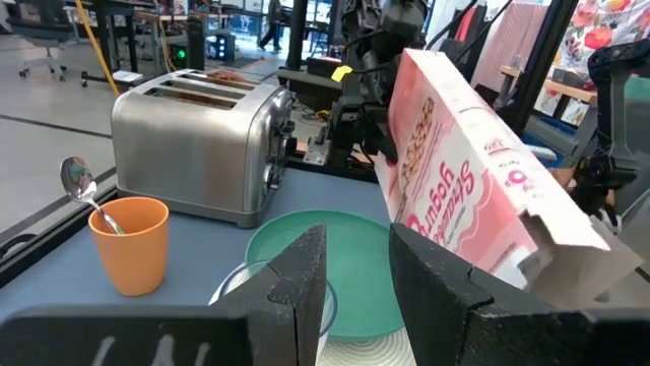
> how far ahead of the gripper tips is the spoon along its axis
23.3 cm
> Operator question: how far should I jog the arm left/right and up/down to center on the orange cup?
22.5 cm to the left / 13.5 cm down
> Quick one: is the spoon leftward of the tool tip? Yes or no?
yes
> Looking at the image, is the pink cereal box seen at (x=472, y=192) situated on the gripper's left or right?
right
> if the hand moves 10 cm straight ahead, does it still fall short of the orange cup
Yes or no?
yes
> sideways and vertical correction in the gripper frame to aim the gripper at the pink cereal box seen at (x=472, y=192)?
10.0 cm to the right / 3.5 cm down
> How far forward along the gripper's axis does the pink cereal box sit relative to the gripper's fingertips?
13.8 cm
